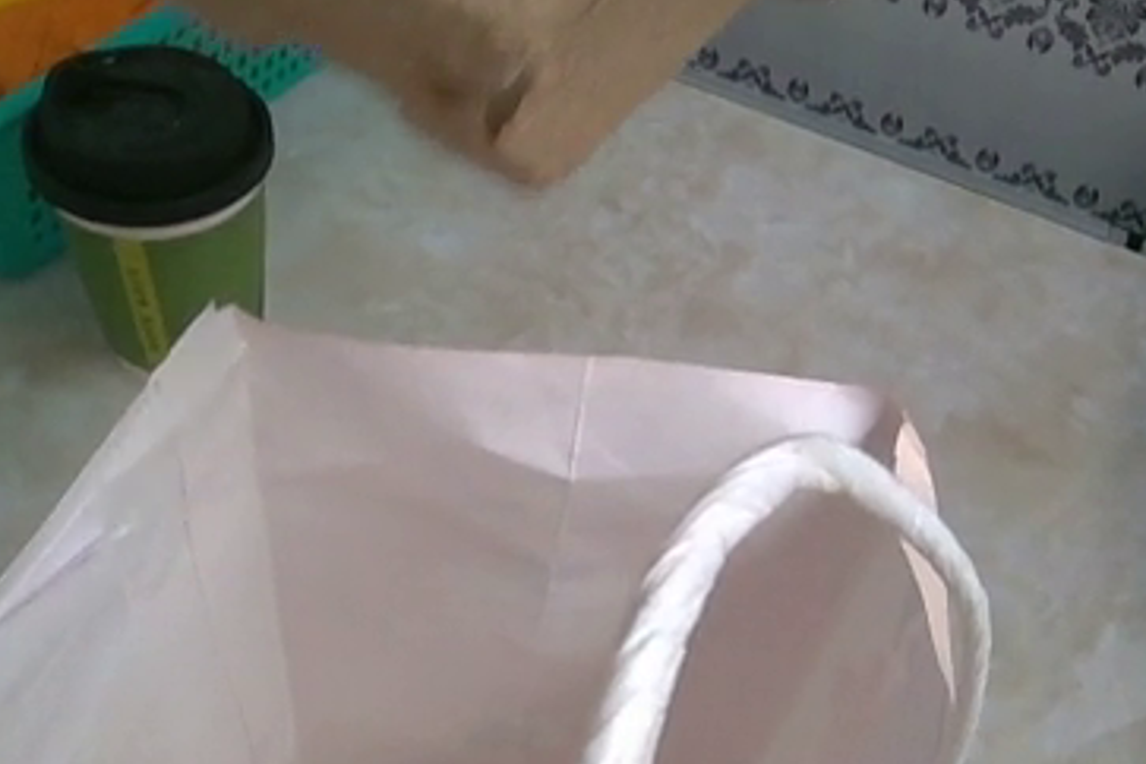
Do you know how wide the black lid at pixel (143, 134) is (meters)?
It's about 0.085 m across.

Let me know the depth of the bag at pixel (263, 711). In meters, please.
I'd estimate 0.267 m.

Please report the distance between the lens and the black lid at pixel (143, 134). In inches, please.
Maybe 17.0 in.

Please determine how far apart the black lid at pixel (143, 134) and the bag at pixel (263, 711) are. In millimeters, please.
Close to 252 mm.

